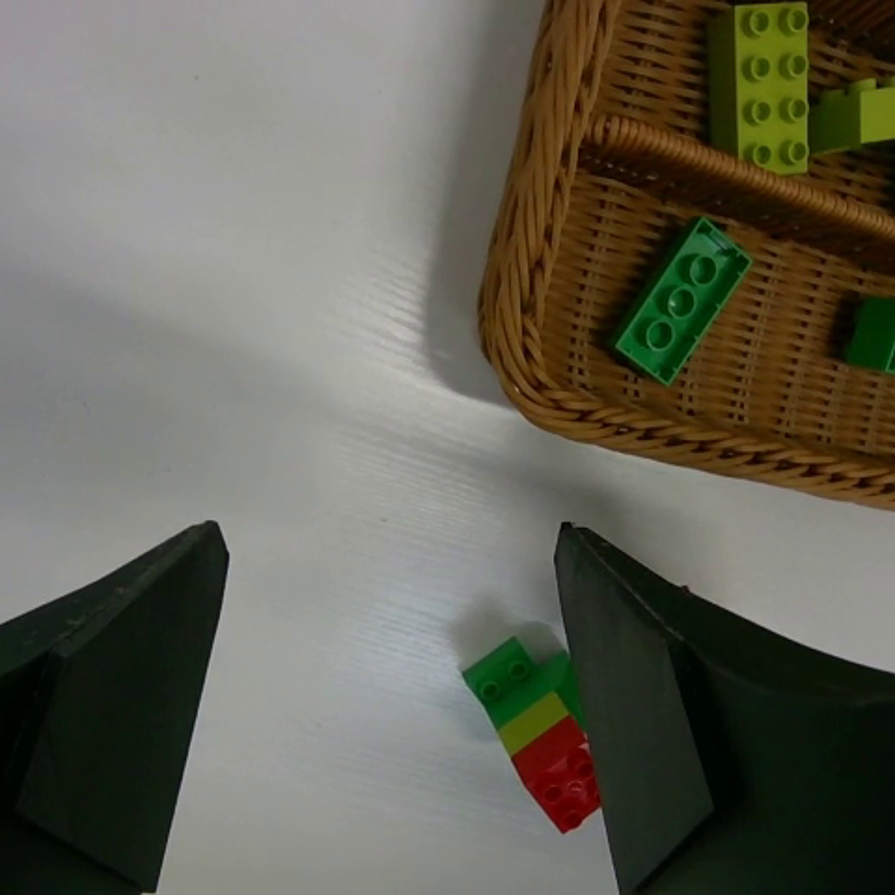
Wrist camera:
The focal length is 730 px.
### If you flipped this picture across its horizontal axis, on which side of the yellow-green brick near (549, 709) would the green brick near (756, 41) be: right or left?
right

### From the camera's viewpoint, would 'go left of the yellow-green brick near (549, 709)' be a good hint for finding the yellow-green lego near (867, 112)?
no

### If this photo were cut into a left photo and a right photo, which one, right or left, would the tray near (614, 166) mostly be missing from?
left

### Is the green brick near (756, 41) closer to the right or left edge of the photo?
right

